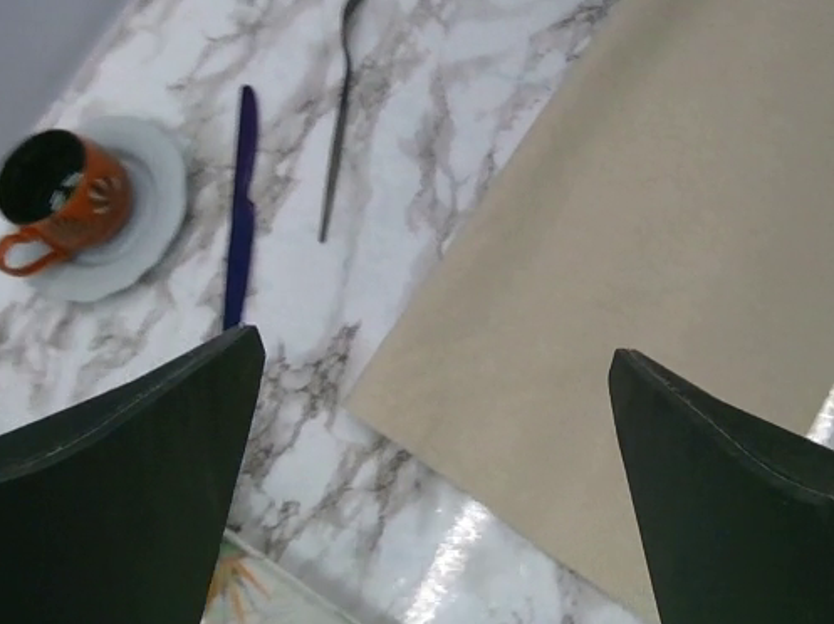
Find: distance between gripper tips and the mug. roughly 44.5 cm
